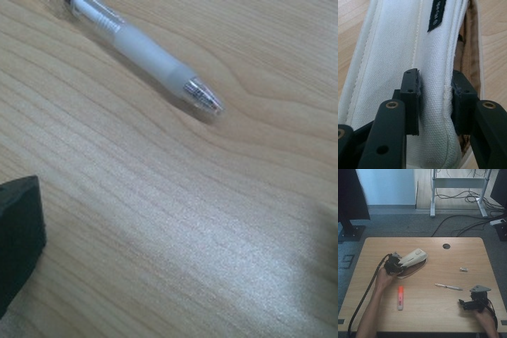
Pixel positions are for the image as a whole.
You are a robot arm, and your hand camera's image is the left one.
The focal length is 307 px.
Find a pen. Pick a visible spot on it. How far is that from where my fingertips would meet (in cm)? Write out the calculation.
Where the fingertips would meet: at (189, 186), depth ≈ 11.2 cm
Pen: at (149, 52), depth ≈ 12.1 cm
Ahead = object depth − fingertip depth = 12.1 − 11.2 = 0.9 cm
Right of the fingertips ≈ -1.5 cm
Down from the fingertips ≈ -5.2 cm
Total distance = √(ahead² + right² + down²) = √(0.9² + (-1.5)² + (-5.2)²) = 5.5 cm
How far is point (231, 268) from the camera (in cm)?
9.6
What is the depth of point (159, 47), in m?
0.123
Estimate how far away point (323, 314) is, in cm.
9.1
